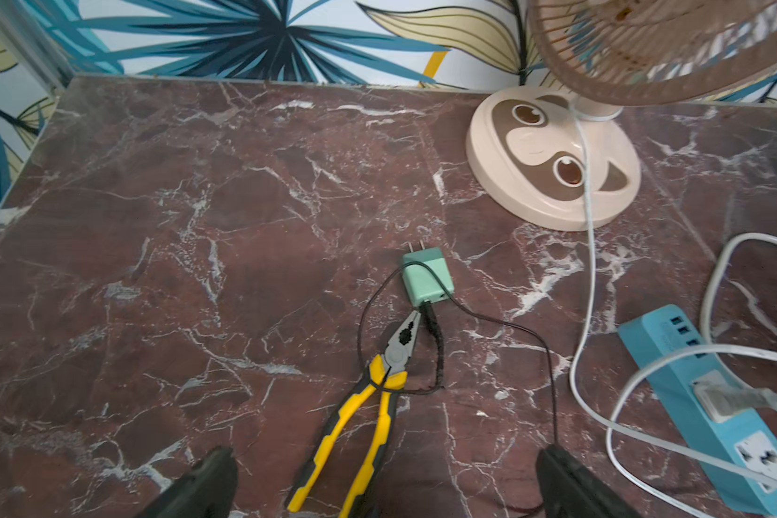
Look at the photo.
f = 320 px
[request] What's the depth to the pale-green plug adapter near <422, 287>? (in mm)
[reply] 296 mm
[request] Right or left: which way to slide the gripper toward the pale-green plug adapter near <422, 287>?
[reply] right
[request] How far is the yellow-handled pliers near <388, 365> displaced sideways from the gripper fingers? (in mm)
[reply] 2 mm right
[request] distance camera the yellow-handled pliers near <388, 365>
(in mm)
[reply] 273 mm
